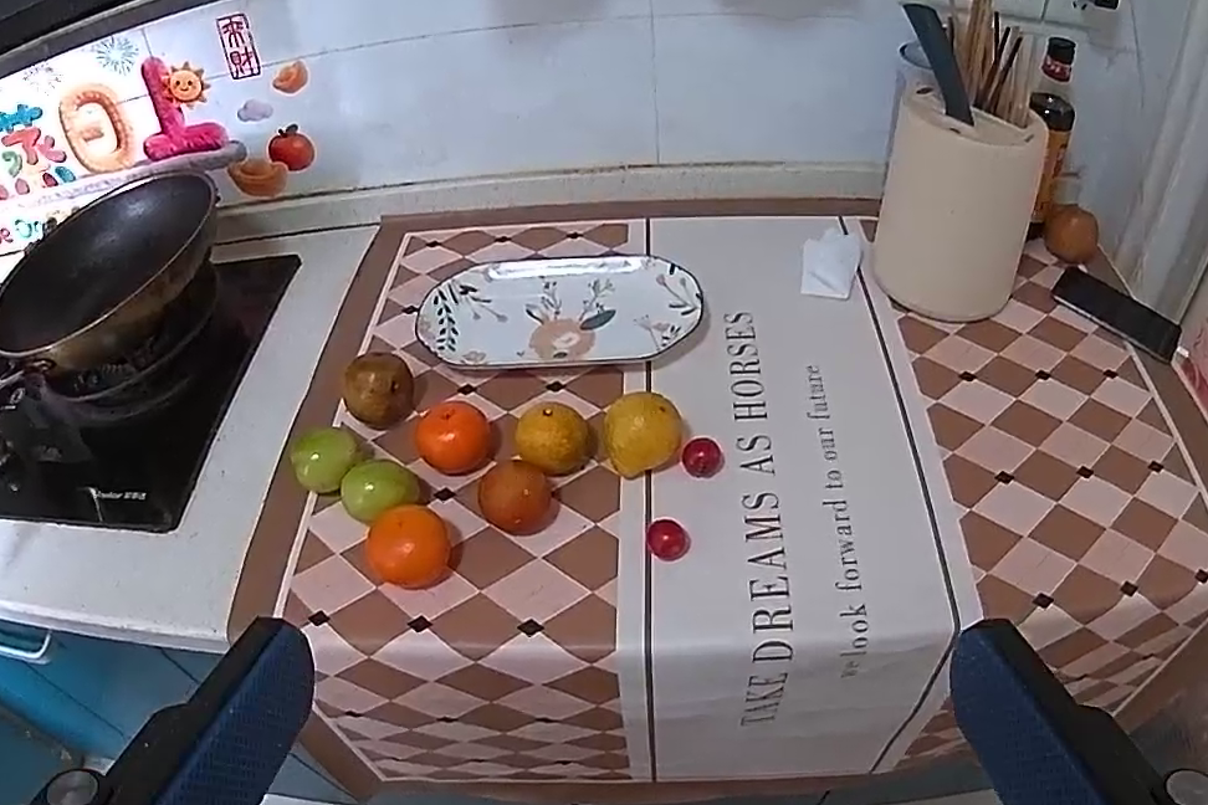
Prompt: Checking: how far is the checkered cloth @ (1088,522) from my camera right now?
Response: about 0.552 metres

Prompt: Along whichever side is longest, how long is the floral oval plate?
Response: about 0.279 metres

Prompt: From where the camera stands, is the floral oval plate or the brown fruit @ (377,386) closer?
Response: the brown fruit

